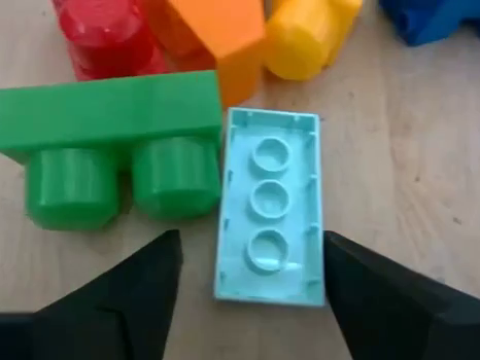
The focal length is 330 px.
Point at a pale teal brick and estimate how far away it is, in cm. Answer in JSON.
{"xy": [268, 207], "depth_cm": 10.4}
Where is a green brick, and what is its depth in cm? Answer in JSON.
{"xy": [112, 139], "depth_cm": 9.0}
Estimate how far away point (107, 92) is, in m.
0.093
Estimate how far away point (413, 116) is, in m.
0.128
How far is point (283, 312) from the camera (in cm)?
10.1
